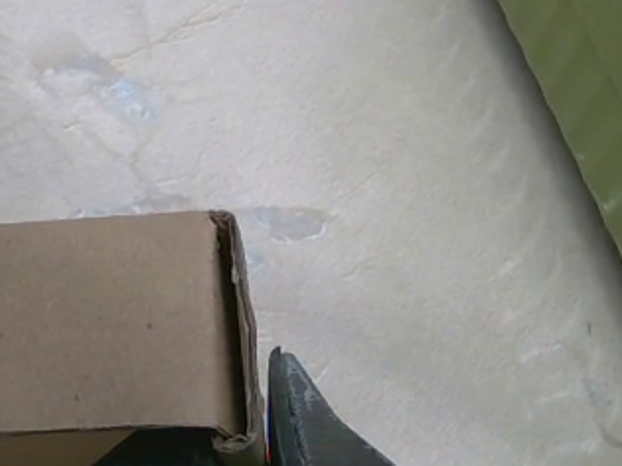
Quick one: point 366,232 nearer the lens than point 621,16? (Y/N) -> N
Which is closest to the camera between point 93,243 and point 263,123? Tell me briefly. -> Point 93,243 is closer to the camera.
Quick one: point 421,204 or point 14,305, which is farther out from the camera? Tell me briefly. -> The farther one is point 421,204.
